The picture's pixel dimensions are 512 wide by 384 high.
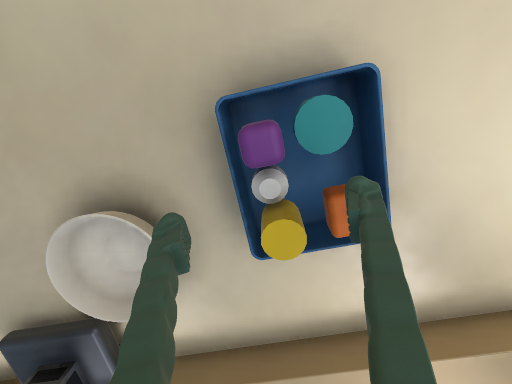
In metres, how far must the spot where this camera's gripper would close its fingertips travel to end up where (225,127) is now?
0.085

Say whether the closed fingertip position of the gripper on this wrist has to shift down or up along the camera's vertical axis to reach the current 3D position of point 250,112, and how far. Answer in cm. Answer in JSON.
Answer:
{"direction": "up", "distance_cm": 8.5}

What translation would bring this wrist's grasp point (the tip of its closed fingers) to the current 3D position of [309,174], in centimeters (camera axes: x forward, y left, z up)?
(9.9, -4.7, 3.0)

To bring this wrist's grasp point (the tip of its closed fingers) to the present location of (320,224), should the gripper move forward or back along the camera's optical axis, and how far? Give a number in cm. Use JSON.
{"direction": "forward", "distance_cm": 10.6}

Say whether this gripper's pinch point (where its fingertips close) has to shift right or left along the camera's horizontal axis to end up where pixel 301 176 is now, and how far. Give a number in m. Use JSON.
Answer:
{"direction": "right", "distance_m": 0.039}

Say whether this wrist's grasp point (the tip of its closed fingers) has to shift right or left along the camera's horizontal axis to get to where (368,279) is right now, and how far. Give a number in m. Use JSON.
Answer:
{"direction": "right", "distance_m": 0.029}

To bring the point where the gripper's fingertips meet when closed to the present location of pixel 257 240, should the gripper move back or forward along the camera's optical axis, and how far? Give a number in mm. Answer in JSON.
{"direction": "forward", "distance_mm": 97}

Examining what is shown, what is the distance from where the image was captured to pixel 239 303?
32.8cm

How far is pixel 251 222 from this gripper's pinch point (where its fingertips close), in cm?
9.2

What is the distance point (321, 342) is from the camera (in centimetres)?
33.0

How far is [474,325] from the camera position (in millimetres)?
308

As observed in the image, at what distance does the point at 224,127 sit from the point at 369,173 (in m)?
0.136

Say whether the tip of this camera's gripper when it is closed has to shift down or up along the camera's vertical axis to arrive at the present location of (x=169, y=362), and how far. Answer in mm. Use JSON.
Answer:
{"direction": "down", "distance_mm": 38}

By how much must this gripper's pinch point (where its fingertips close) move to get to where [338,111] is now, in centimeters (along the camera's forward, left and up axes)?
(1.5, -5.0, 6.7)

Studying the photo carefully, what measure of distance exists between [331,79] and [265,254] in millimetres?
164

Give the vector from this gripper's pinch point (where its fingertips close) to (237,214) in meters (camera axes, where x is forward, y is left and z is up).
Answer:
(0.119, 0.025, -0.011)

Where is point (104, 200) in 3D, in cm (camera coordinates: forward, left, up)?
(29.2, 15.8, -0.9)

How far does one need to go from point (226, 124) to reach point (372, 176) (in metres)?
0.134

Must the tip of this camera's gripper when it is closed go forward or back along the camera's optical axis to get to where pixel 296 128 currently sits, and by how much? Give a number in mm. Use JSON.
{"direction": "forward", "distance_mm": 19}

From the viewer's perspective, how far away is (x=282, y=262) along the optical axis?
308 mm
